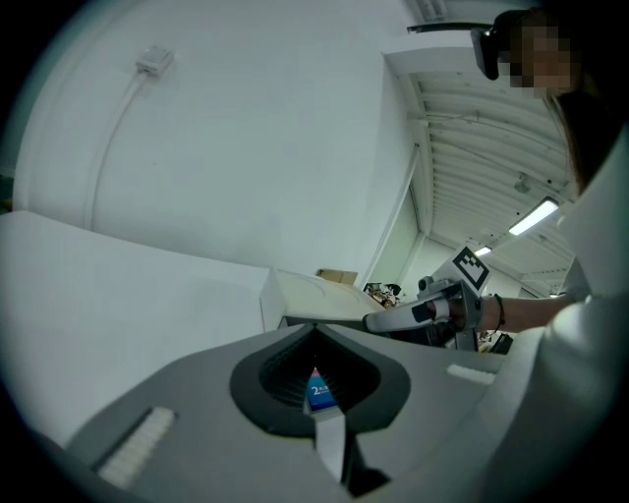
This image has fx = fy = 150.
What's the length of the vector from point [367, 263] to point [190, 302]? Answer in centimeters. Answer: Approx. 153.0 cm.
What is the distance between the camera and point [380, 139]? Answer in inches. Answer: Approx. 34.7 in.
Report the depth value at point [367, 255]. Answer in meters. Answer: Approx. 1.447 m.
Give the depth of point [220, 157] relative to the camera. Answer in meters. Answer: Approx. 0.378 m.
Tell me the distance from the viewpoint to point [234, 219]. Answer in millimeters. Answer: Approx. 492 mm.
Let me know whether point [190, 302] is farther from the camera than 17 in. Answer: No.
